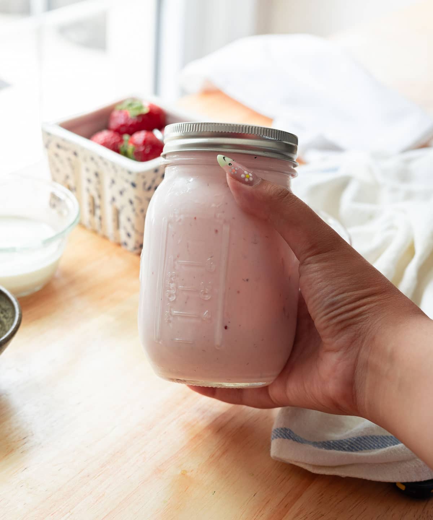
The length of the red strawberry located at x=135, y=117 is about 44 mm.
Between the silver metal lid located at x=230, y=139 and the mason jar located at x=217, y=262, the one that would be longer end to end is the mason jar.
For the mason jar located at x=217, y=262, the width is 76 mm.
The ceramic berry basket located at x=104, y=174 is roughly 108 mm across.
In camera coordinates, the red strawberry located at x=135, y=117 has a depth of 701 mm.
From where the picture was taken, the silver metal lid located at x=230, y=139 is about 438 mm away.
